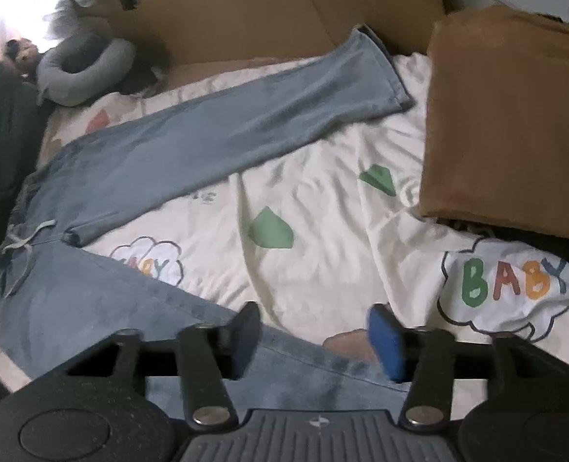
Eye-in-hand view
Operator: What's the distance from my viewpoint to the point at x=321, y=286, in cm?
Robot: Depth: 38.6 cm.
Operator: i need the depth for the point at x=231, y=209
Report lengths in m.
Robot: I'd say 0.501 m.
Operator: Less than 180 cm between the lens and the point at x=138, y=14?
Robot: Yes
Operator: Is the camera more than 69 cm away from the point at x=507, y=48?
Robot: No
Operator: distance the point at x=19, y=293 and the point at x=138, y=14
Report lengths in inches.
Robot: Roughly 27.3 in.
